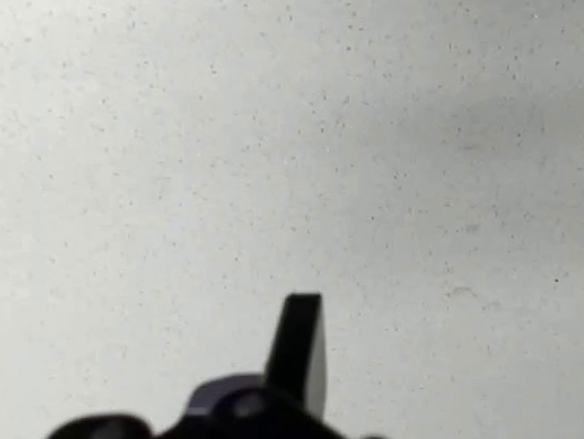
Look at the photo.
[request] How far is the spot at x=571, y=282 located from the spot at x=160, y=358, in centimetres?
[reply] Approximately 36.7 centimetres.
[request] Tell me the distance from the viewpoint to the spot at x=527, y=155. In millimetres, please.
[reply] Maybe 610 millimetres.
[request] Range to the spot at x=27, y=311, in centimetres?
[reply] About 72.6 centimetres from the camera.
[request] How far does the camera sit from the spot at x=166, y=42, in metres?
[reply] Its depth is about 0.599 metres.
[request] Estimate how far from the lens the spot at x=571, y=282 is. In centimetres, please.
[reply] Roughly 65.9 centimetres.
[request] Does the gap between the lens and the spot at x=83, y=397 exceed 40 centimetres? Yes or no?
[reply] yes
